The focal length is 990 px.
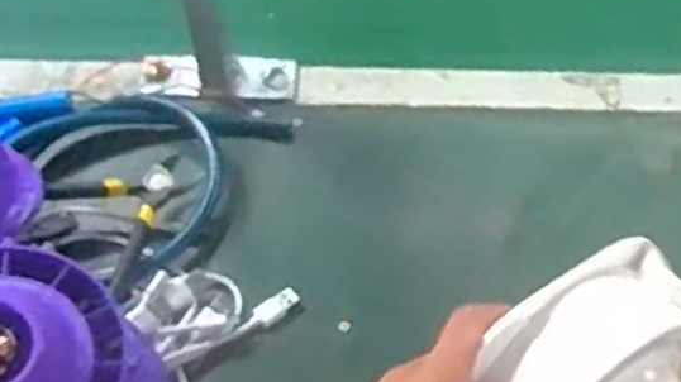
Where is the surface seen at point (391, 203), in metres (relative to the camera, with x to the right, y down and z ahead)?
(0.033, 0.008, 0.640)

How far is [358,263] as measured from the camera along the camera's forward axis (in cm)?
61.3

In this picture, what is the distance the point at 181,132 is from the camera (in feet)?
2.213

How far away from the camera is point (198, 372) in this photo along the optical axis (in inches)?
22.42

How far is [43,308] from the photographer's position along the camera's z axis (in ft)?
1.674

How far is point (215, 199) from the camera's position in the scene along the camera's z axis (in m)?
0.640

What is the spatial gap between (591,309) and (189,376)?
0.796ft

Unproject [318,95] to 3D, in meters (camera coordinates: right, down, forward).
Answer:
(-0.014, -0.066, 0.699)

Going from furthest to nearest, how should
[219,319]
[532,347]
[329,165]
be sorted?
[329,165] → [219,319] → [532,347]

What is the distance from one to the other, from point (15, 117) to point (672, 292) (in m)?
0.434

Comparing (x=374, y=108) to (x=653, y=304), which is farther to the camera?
(x=374, y=108)

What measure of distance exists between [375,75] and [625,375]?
341 mm

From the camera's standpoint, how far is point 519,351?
438 mm

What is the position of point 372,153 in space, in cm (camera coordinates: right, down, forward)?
(2.2, -2.5, 66.6)

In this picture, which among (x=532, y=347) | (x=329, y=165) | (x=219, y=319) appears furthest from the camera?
(x=329, y=165)

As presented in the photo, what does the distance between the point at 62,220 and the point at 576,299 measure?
0.337m

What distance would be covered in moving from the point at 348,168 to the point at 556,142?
142 mm

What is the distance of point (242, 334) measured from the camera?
58.5cm

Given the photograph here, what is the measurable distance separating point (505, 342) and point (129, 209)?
28.2 cm

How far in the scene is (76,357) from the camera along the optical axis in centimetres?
50.1

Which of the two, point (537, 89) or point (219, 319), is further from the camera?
point (537, 89)

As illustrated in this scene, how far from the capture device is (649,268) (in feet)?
1.512

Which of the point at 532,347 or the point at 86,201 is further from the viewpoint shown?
the point at 86,201
